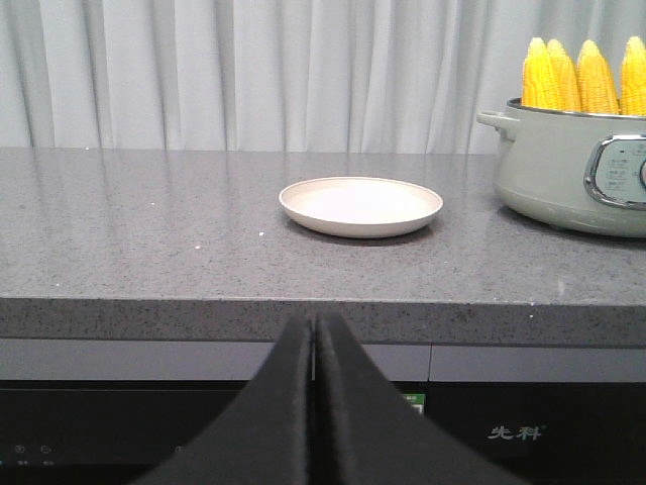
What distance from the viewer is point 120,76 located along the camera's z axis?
3.217 feet

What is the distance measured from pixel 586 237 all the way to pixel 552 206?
5.5 centimetres

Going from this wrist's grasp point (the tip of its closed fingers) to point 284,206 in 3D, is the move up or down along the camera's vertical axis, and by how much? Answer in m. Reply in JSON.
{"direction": "up", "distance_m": 0.048}

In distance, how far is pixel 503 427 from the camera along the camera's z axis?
0.474 meters

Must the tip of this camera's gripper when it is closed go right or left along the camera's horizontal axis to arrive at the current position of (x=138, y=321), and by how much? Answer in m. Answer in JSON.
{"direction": "left", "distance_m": 0.147}

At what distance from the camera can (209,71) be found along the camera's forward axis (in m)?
0.975

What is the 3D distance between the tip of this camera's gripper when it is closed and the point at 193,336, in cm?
33.6

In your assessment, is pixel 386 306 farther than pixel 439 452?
Yes

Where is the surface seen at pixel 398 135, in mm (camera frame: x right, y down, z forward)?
(179, -178, 1023)

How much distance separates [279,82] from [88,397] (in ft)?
2.291

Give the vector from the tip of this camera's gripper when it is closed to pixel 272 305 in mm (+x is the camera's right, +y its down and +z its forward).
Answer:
(-33, 40, 300)

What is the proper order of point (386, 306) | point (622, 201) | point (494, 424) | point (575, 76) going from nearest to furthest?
point (386, 306), point (494, 424), point (622, 201), point (575, 76)

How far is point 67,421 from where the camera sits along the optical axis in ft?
1.534

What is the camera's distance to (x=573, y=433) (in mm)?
476

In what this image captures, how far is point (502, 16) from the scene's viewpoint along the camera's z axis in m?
0.933

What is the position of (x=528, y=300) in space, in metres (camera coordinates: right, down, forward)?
(0.182, 0.065, 0.420)

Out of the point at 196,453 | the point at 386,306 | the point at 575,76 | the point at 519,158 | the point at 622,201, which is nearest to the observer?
the point at 196,453

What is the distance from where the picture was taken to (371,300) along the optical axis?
0.418 meters

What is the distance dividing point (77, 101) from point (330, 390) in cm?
106.5

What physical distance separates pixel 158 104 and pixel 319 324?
97.9cm

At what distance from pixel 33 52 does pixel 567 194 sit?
98.9cm

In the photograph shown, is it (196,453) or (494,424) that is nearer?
(196,453)

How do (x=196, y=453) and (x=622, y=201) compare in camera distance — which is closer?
(x=196, y=453)

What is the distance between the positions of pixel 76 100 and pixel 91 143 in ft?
0.292

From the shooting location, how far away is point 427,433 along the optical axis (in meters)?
0.070

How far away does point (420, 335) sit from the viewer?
42.9cm

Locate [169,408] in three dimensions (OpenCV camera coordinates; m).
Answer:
(-0.131, 0.172, 0.464)
